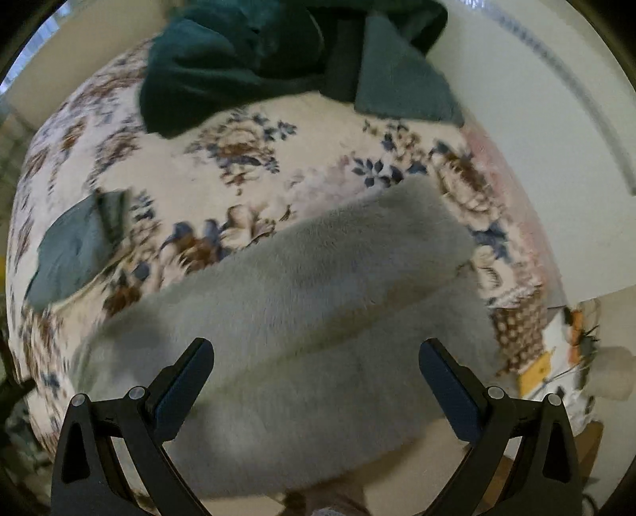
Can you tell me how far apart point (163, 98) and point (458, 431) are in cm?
44.5

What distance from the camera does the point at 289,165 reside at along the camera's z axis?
0.889ft

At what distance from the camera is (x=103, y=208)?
0.850 ft

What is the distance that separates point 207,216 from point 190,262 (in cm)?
5.5

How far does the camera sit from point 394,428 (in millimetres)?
210

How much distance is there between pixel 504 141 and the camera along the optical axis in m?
0.30

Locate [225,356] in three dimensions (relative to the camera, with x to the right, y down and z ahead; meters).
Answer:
(-0.088, 0.086, 0.232)

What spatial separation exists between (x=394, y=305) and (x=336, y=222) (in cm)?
10.8

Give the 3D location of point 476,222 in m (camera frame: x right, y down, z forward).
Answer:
(0.215, -0.066, 0.267)

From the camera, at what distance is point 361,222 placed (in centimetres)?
26.4

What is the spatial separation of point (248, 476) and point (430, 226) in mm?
354

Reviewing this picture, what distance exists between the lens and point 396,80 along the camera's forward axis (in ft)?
0.83

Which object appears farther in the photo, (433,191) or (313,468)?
(433,191)

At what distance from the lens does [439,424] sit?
211 mm

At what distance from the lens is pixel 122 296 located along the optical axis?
24.6cm

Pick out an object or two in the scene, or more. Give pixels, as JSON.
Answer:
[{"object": "dark teal blanket", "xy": [247, 60]}, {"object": "white headboard", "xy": [557, 119]}]
